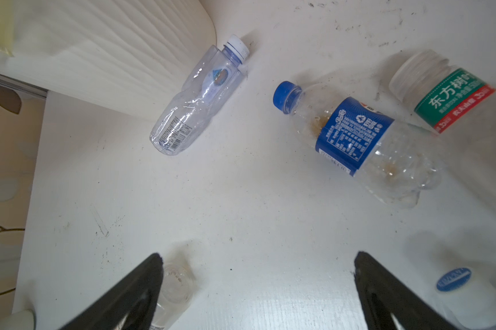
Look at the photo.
Is the green-and-red-label bottle @ column 445, row 97 to the gripper's left or to its right?
Right
Is the robot's tool lined up with the blue-label bottle @ column 356, row 136, allowing 5 cm of error? Return a boolean.
False
Given the gripper's current pointing direction, how far ahead of the fingertips is the blue-label bottle @ column 356, row 136 (centimeters)?
Approx. 8.6 cm
End effector frame, image vertical: up or down toward the green-and-red-label bottle @ column 445, row 97?
Up
Tell me the along-axis distance from the gripper's tips to the green-and-red-label bottle @ column 445, row 97. Use centimeters.
Approx. 8.9 cm
